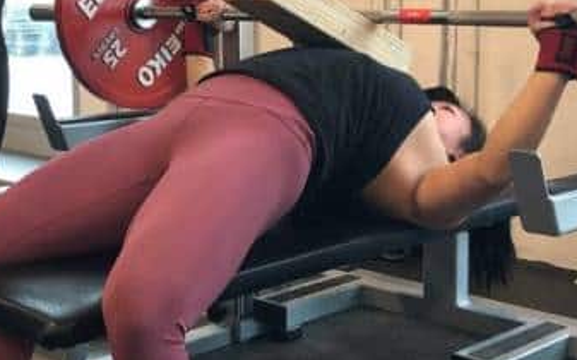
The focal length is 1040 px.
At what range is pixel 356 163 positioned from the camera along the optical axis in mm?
1687

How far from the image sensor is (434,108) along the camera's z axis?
1.98 meters

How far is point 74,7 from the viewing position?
2.27 meters

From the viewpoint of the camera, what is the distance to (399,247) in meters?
1.69

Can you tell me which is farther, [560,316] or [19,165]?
[19,165]

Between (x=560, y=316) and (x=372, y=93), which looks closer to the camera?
(x=372, y=93)

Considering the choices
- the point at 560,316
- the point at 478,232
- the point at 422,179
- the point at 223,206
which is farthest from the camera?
the point at 560,316

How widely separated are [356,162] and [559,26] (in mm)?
392

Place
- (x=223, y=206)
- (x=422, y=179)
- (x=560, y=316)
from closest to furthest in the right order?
(x=223, y=206), (x=422, y=179), (x=560, y=316)

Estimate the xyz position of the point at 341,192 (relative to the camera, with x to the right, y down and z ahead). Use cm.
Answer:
(9, 2, 175)

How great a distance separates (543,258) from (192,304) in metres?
2.01

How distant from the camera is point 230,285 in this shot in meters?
1.44

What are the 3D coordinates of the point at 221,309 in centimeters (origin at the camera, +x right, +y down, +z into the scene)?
(-16, 32, 259)

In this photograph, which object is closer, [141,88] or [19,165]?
[141,88]

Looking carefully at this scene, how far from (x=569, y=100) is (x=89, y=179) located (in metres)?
1.81

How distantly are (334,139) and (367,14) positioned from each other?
624 millimetres

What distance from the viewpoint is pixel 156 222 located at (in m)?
1.38

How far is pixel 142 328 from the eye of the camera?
1.29 m

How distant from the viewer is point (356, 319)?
272 centimetres

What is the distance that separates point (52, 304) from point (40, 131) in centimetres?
393

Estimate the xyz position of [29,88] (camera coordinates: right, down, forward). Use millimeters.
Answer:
(-1445, -515, 5852)

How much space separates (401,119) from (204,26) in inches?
34.3

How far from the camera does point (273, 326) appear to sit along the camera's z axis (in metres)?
2.59
